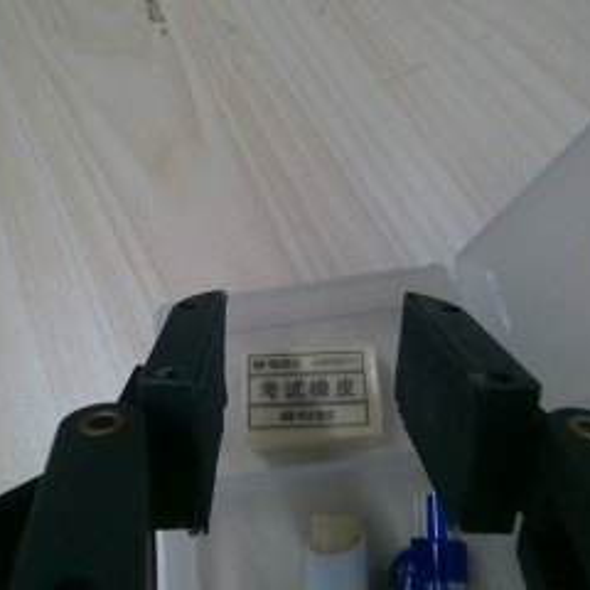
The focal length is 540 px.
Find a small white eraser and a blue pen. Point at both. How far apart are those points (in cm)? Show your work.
Small white eraser: pixel (308, 387), depth ≈ 12.4 cm
Blue pen: pixel (428, 566), depth ≈ 10.9 cm
Difference in the image plane ≈ 4.1 cm
Depth difference = 12.4 - 10.9 = 1.5 cm
Straight-line distance = √(difference in the image plane² + depth difference²) = √(4.1² + 1.5²) = 4.4 cm
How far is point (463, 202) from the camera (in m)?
0.16
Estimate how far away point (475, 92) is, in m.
0.17
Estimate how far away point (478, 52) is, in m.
0.18
